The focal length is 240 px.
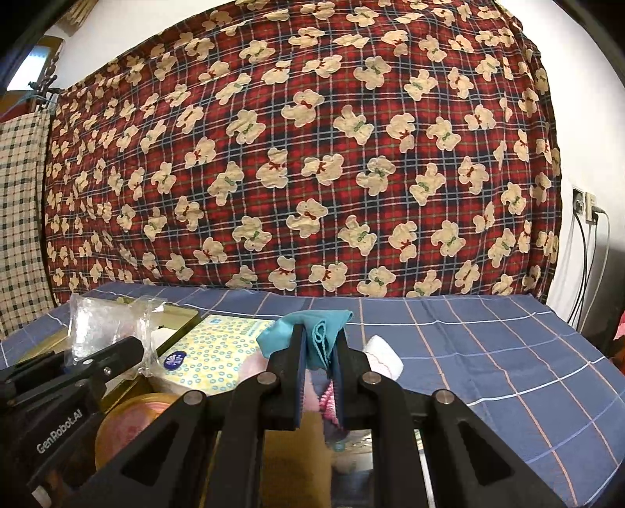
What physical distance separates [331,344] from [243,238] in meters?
0.386

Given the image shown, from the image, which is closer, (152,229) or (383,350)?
(383,350)

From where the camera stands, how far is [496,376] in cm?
20.8

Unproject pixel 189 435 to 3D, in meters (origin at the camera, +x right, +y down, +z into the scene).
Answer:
(-0.035, 0.047, 0.048)

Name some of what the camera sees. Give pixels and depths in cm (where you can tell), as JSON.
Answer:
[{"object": "folded teal cloth", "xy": [313, 332], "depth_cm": 10.5}, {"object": "blue checked sheet", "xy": [488, 352], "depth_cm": 25.8}, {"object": "bag", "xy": [98, 324]}, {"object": "red plaid bear-print quilt", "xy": [313, 156], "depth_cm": 39.3}, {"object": "yellow ring-patterned tissue pack", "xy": [219, 352]}, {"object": "white roll", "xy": [385, 358], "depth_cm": 22.2}]

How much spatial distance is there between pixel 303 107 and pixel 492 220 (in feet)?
1.422

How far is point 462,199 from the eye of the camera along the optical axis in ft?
1.291

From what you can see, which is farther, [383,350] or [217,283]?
[217,283]

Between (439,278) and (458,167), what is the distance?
22.9 cm

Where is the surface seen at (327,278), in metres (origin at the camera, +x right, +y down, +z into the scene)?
(0.024, 0.018, 0.473)

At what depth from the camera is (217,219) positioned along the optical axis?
0.438 metres

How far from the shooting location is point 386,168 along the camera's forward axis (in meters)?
0.392

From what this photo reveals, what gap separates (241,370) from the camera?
181mm

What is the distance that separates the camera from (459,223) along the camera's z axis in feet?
1.338

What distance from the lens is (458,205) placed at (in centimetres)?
39.8

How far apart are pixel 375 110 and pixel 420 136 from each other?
3.85 inches

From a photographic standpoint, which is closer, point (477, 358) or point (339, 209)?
point (477, 358)

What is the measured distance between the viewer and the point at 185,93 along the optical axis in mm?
371
